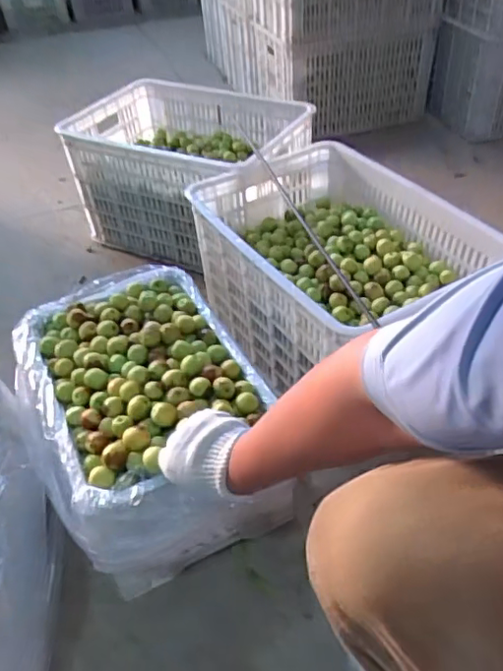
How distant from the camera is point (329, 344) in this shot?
2.732 ft

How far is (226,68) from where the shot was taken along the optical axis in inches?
99.94

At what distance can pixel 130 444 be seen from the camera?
0.715 meters

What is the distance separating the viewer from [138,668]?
2.462ft

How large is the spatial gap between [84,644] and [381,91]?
6.261 ft

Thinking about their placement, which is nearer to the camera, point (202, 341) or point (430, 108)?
point (202, 341)

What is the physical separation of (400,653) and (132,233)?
1250 mm

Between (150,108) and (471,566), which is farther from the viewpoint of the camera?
(150,108)

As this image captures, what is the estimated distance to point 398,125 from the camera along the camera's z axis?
209.1cm

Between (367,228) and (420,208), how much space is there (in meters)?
0.103

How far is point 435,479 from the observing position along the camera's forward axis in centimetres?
36.3

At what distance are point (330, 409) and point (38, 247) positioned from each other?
128.2 cm

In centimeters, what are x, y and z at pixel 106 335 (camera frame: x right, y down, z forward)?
(-22.3, 0.1, 88.5)

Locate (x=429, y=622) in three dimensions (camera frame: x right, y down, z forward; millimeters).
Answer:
(103, 166, 326)

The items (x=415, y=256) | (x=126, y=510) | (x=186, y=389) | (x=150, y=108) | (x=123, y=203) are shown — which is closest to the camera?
(x=126, y=510)

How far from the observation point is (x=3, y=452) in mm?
758

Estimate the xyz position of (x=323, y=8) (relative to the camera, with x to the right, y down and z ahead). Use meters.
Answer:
(0.235, -1.067, 1.888)

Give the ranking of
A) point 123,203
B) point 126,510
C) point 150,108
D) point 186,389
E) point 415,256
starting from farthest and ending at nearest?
point 150,108 > point 123,203 > point 415,256 > point 186,389 > point 126,510

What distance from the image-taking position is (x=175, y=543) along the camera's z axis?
2.389ft

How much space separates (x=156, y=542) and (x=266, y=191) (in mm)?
765

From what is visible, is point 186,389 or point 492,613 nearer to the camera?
point 492,613

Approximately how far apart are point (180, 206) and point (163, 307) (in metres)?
0.456

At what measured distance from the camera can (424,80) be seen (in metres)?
2.053
